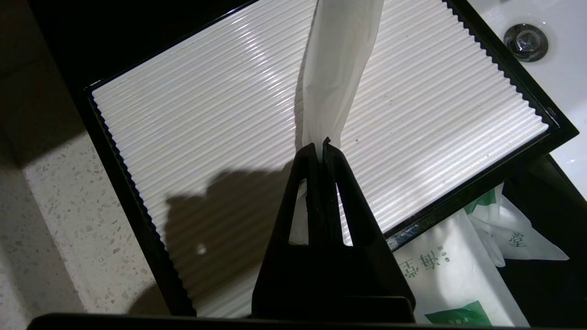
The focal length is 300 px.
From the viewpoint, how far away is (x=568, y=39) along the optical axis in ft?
1.328

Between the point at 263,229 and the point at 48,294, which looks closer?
the point at 263,229

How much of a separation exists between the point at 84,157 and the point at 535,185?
315 millimetres

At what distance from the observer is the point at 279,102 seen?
169mm

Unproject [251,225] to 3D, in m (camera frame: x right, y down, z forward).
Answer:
(-0.021, 0.028, 0.150)

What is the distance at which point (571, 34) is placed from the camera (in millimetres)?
406

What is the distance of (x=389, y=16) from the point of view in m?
0.179

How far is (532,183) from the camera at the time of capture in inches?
7.23

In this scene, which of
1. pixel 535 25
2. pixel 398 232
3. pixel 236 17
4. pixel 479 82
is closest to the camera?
pixel 398 232

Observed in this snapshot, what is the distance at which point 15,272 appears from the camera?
0.577ft

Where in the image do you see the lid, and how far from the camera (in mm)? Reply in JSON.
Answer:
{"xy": [206, 137], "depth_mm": 167}

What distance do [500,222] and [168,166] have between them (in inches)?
7.45

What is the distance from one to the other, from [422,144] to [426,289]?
81mm

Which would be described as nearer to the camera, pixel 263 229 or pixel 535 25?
pixel 263 229

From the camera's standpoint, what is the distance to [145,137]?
16.7cm

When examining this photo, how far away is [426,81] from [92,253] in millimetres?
248

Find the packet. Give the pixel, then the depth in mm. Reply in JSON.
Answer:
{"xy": [337, 69], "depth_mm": 155}

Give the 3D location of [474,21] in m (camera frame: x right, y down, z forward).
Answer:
(0.105, -0.086, 0.172)

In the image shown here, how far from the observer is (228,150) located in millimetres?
163
